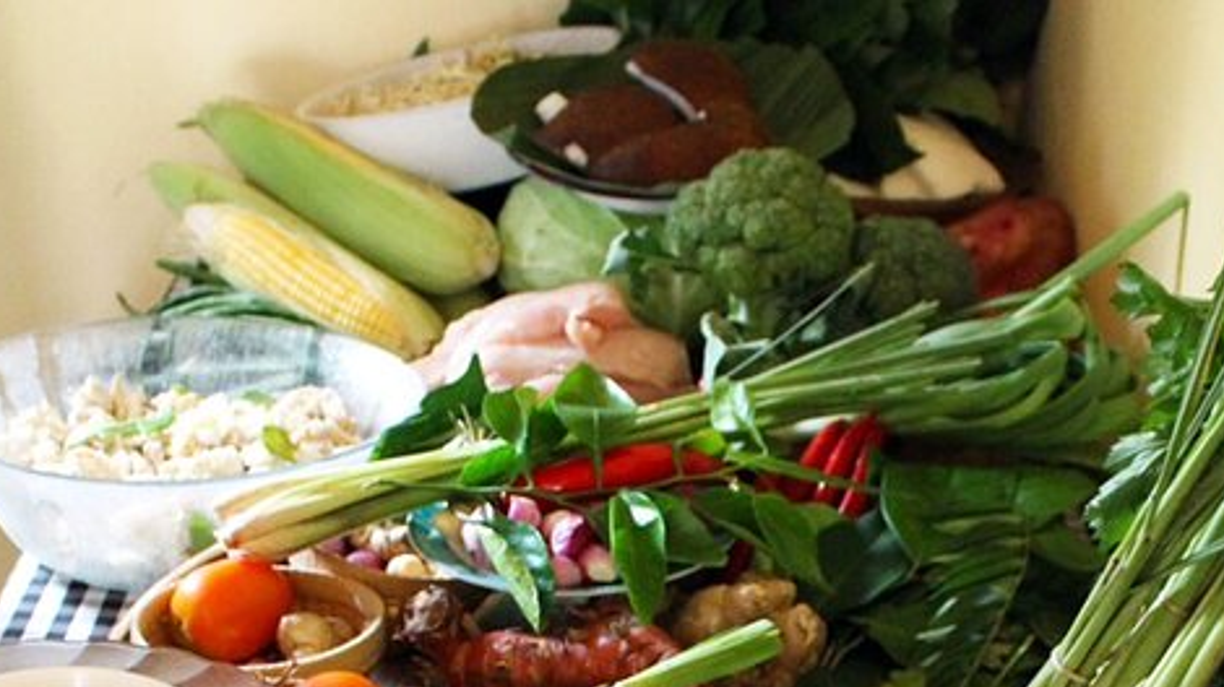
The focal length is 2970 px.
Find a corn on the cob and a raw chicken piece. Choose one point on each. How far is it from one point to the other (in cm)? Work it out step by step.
Corn on the cob: pixel (358, 199), depth ≈ 196.9 cm
Raw chicken piece: pixel (561, 344), depth ≈ 176.2 cm
Gap in the image plane ≈ 18.6 cm
Depth gap = 196.9 − 176.2 = 20.7 cm
Distance = √(gap in the image plane² + depth gap²) = √(18.6² + 20.7²) = 27.8 cm
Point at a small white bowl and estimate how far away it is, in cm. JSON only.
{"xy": [441, 123], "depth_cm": 201.1}
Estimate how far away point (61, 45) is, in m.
2.101
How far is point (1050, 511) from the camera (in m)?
1.538
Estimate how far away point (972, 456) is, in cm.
160.9
